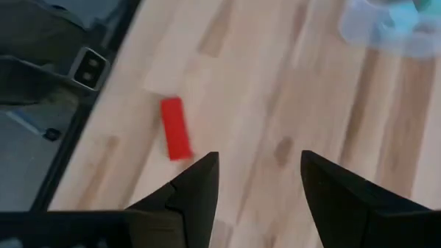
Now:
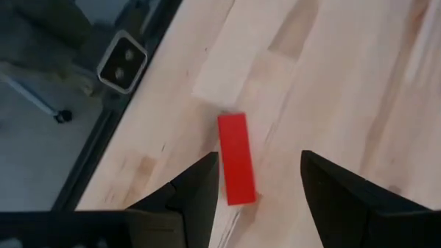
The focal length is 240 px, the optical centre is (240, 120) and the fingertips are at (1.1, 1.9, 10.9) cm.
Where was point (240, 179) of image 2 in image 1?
[178, 143]
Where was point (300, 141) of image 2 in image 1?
[220, 113]
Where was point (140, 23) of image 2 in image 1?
[100, 41]
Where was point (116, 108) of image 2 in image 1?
[88, 103]
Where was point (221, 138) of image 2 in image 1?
[164, 116]
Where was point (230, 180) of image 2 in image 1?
[171, 144]
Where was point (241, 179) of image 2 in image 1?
[179, 143]
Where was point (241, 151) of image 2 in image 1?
[177, 123]
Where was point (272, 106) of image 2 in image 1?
[200, 91]
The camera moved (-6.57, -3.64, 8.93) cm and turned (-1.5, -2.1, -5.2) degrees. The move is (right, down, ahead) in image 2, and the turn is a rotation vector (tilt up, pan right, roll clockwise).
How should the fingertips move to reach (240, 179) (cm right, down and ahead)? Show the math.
In image 1: (178, 143)
Lens distortion: small
Without the rotation = (178, 143) rotated by (1.5, 2.1, 5.2) degrees = (186, 131)
Disparity in x = 186 − 240 = -54 px
Pixels from centre = 186 − 240 = -54 px
Depth = (focal length × move right − pixels from centre × move ahead) ÷ disparity = (240 × (-6.57) − (-54) × 8.93) ÷ (-54) = (-1576.8 − (-482.22)) ÷ (-54) = -1094.58 ÷ (-54) = 20.3 cm
Right of the camera = (x − centre x) × depth ÷ focal length = (240 − 240) × 20.3 ÷ 240 = 0.0 cm
Down from the camera = (y − centre y) × depth ÷ focal length = (179 − 120) × 20.3 ÷ 240 = 5.0 cm
From the fingertips = (right, down, depth) − fingertips = (0.0, 5.0, 20.3) − (1.1, 1.9, 10.9) = (-1.1, 3.1, 9.4) cm
Would the fingertips close on that exact spot? no
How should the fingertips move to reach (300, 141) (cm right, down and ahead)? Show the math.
In image 1: (220, 113)
Lens distortion: small
Without the rotation = (220, 113) rotated by (1.5, 2.1, 5.2) degrees = (230, 105)
Disparity in x = 230 − 300 = -70 px
Pixels from centre = 230 − 240 = -10 px
Depth = (focal length × move right − pixels from centre × move ahead) ÷ disparity = (240 × (-6.57) − (-10) × 8.93) ÷ (-70) = (-1576.8 − (-89.3)) ÷ (-70) = -1487.5 ÷ (-70) = 21.2 cm
Right of the camera = (x − centre x) × depth ÷ focal length = (300 − 240) × 21.2 ÷ 240 = 5.3 cm
Down from the camera = (y − centre y) × depth ÷ focal length = (141 − 120) × 21.2 ÷ 240 = 1.9 cm
From the fingertips = (right, down, depth) − fingertips = (5.3, 1.9, 21.2) − (1.1, 1.9, 10.9) = (4.2, 0.0, 10.3) cm
Would the fingertips close on that exact spot? no
